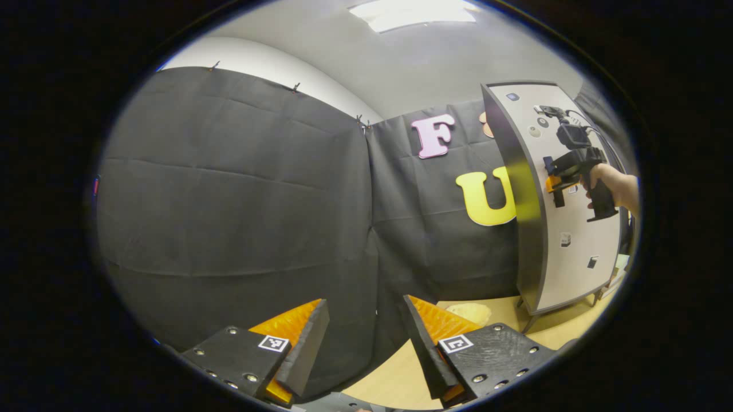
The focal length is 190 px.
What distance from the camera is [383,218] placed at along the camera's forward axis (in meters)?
0.990

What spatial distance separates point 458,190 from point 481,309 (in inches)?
25.24

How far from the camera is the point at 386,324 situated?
86.2cm

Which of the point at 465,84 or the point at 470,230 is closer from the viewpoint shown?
the point at 470,230

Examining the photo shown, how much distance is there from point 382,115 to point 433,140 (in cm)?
199.8

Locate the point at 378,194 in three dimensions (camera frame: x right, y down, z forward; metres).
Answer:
(0.068, -0.088, 1.038)

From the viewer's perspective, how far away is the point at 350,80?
1.770m

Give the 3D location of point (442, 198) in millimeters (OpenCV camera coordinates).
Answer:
(388, -51, 861)

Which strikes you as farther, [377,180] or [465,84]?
[465,84]

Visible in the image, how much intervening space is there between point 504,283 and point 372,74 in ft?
8.417

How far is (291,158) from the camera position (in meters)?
0.743

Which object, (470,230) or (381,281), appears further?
(381,281)

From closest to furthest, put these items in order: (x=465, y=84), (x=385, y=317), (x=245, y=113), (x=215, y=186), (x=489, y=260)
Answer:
1. (x=215, y=186)
2. (x=245, y=113)
3. (x=489, y=260)
4. (x=385, y=317)
5. (x=465, y=84)

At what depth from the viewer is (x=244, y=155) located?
55.4cm

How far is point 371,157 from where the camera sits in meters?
1.159

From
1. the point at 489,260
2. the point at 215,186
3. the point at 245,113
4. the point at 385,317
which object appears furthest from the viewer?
the point at 385,317

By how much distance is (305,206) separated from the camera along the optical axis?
756mm

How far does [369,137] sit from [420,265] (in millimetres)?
1005

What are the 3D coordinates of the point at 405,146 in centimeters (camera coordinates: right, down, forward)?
(24.4, -43.5, 105.0)

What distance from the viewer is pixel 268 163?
0.640 m

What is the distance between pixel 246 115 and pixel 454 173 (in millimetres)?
1054

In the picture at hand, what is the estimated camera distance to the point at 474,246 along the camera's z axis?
723mm

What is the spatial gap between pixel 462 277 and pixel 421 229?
1.168 feet
